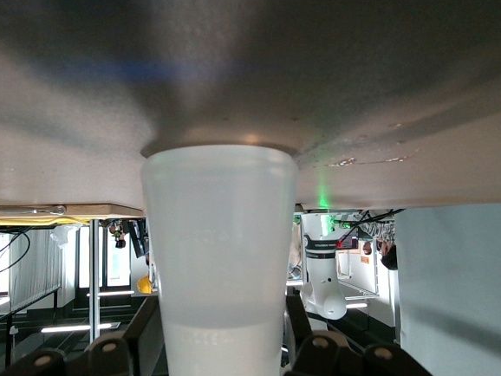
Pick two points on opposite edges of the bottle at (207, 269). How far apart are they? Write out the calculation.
Actual size: about 5.2 cm
Edge pixels: (156, 269), (286, 269)
Apparent size = 286 - 156 = 130 px
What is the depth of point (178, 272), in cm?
12.5
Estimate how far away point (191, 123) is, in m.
0.104
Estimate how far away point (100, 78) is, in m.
0.071
